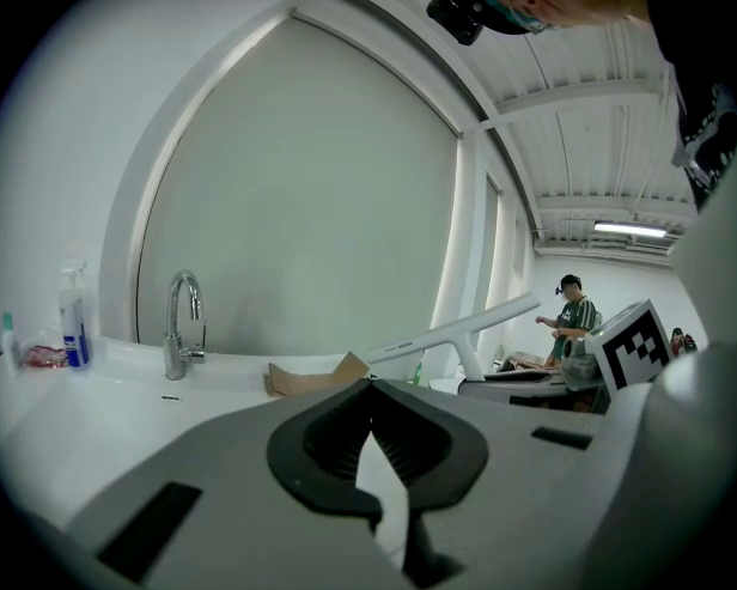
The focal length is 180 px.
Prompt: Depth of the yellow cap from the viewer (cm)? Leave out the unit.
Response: can't see any yellow cap

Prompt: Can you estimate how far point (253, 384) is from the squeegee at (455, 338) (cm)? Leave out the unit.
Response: 48

